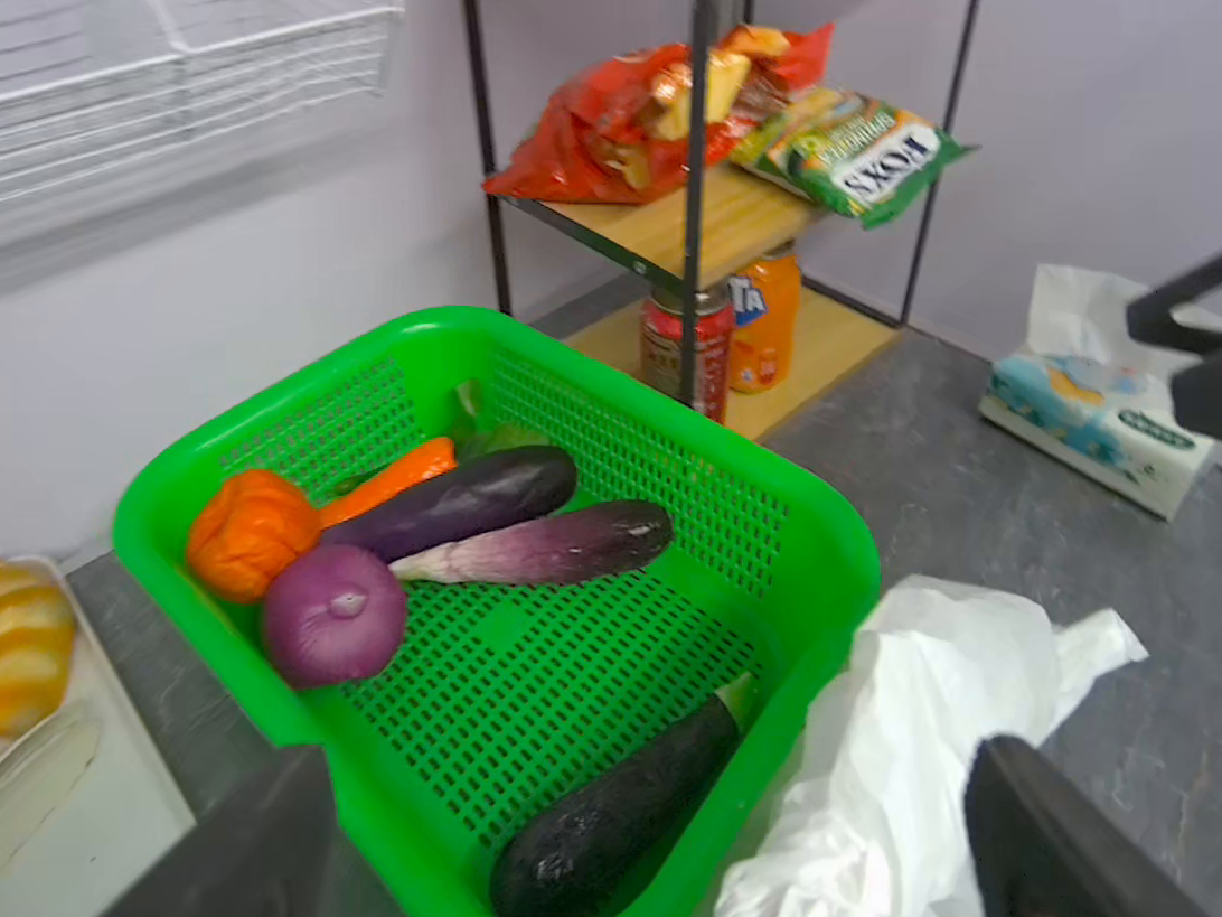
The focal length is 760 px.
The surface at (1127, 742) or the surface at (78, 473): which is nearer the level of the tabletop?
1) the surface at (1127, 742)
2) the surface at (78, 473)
1) the surface at (1127, 742)
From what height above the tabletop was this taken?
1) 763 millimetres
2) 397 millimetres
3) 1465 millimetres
2) 397 millimetres
